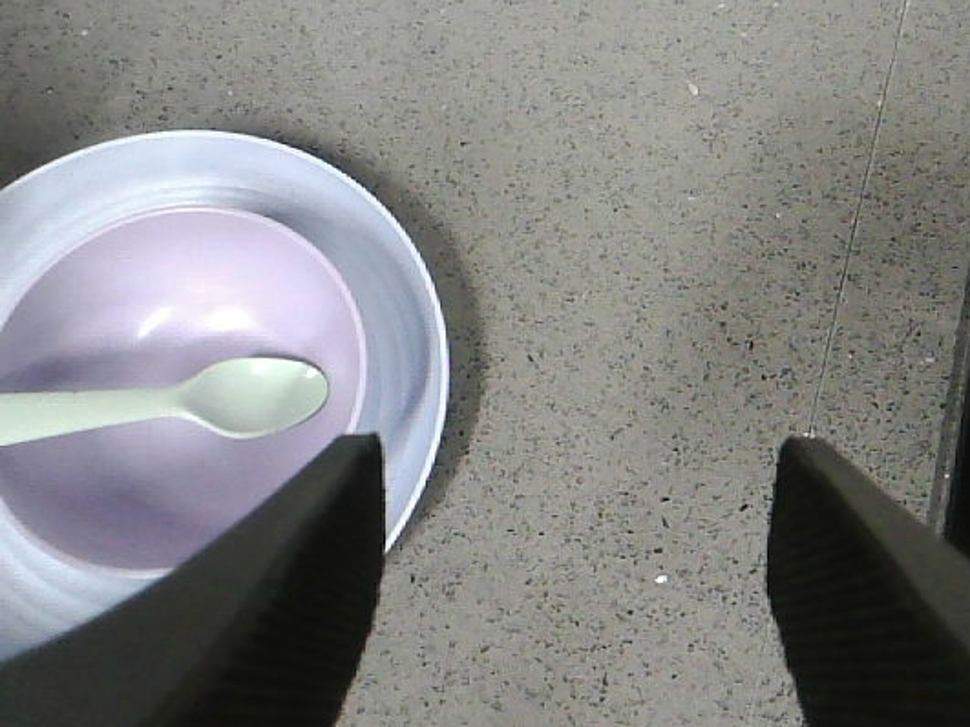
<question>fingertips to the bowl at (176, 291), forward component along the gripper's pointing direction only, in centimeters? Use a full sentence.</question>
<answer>Projected onto the approach axis, the distance from the fingertips to the bowl at (176, 291) comes to 24.7 centimeters.</answer>
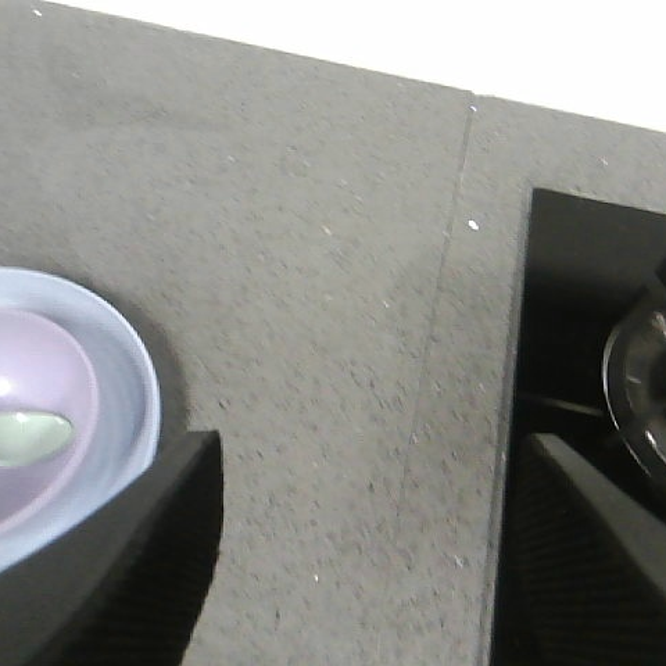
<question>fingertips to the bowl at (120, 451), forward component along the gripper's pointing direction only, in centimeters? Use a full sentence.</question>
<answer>Projected onto the approach axis, the distance from the fingertips to the bowl at (120, 451) comes to 24.0 centimeters.</answer>
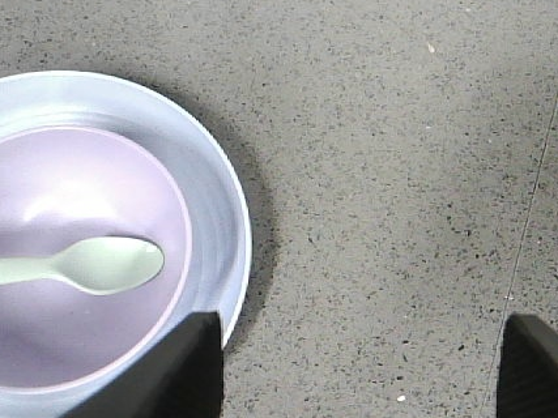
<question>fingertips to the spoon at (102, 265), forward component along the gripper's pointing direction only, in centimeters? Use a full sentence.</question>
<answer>Projected onto the approach axis, the distance from the fingertips to the spoon at (102, 265) comes to 21.7 centimeters.</answer>
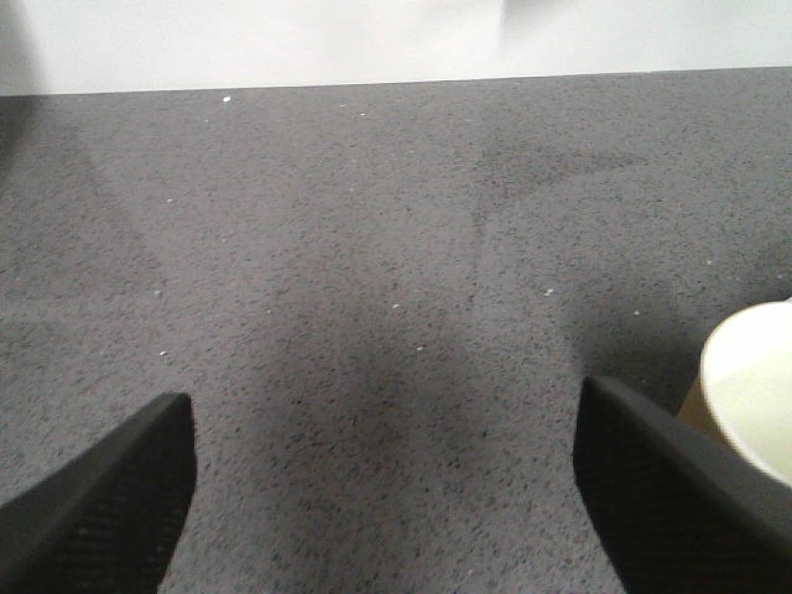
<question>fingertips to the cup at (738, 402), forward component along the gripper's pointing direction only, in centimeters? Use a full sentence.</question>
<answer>Projected onto the approach axis, the distance from the fingertips to the cup at (738, 402) comes to 12.9 centimeters.</answer>
